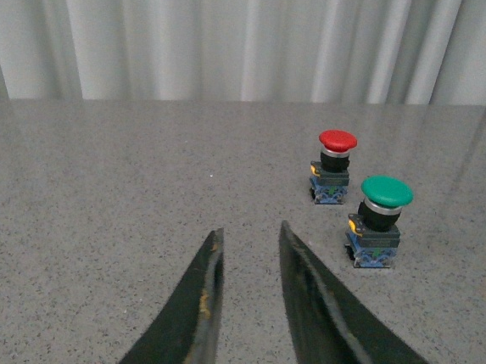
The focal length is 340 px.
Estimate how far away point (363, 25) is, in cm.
63.7
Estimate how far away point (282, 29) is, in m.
0.636
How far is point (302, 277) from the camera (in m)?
0.077
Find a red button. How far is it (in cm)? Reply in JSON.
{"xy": [337, 141], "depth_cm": 34.5}
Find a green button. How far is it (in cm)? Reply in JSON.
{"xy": [385, 190], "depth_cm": 27.1}
